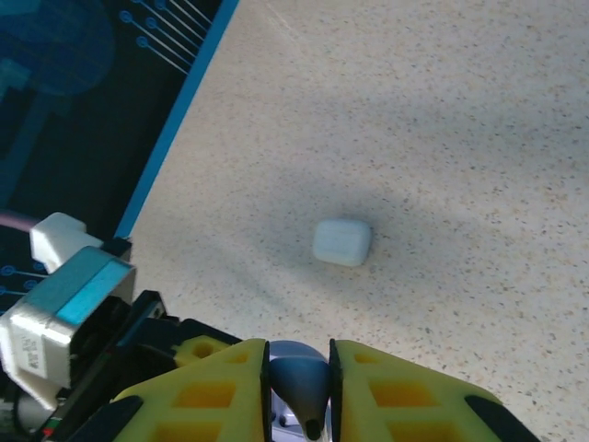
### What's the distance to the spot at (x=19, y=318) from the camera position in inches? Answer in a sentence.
The spot at (x=19, y=318) sits about 4.8 inches away.

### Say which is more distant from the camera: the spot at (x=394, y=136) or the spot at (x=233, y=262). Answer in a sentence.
The spot at (x=233, y=262) lies farther out.

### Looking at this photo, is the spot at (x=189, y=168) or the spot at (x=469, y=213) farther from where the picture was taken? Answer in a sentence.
The spot at (x=189, y=168) is more distant.

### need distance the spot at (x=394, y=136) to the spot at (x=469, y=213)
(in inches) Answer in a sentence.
I'd say 4.5 inches.

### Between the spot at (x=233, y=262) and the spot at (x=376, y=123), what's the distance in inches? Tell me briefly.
Roughly 9.4 inches.

